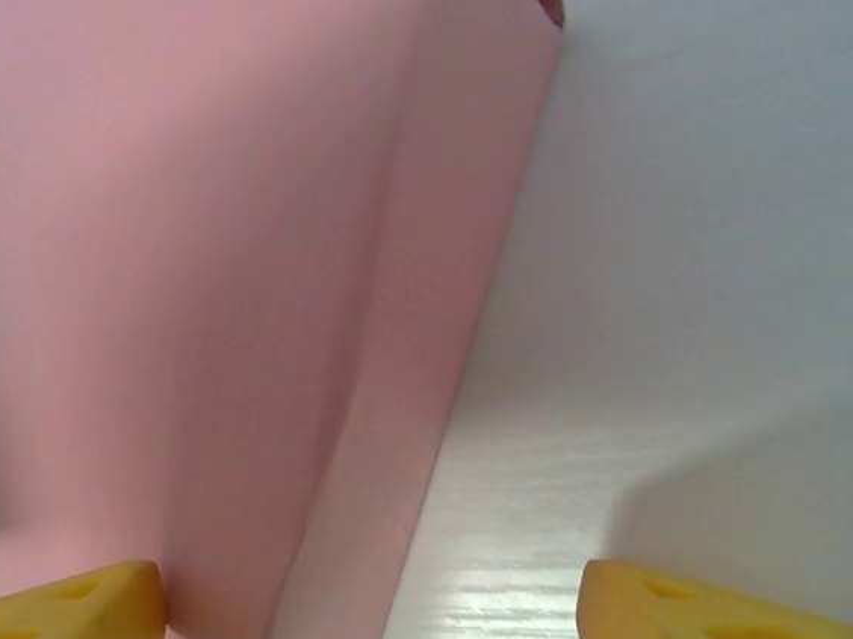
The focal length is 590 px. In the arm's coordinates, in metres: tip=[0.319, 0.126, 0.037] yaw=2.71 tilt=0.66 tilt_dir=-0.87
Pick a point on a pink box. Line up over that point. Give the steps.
Pink box: pixel (220, 218)
Where the gripper would land: (446, 529)
Error right in the picture ≈ -0.009 m
Error up in the picture ≈ 0.056 m
Picture right, in the arm's axes = (cos(yaw), sin(yaw)) = (cos(2.71), sin(2.71)) = (-0.908, 0.418)
Picture up, in the arm's axes = (-sin(yaw), cos(yaw)) = (-0.418, -0.908)
Move = error right × picture right + error up × picture up = -0.009 × (-0.908, 0.418) + 0.056 × (-0.418, -0.908) = (-0.015, -0.055) m
Goal = tip + move = (0.319, 0.126) + (-0.015, -0.055) = (0.304, 0.071) m
Length of the move = √((-0.015)² + (-0.055)²) = 0.057 m
Lined up already (within 0.02 m)? 0.057 ≥ 0.02, so no
